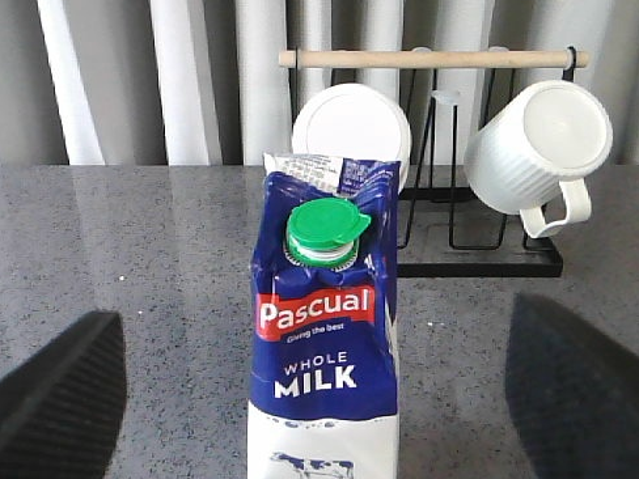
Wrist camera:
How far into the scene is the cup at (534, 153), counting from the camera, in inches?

~17.6 inches

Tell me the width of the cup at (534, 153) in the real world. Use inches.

~4.4 inches

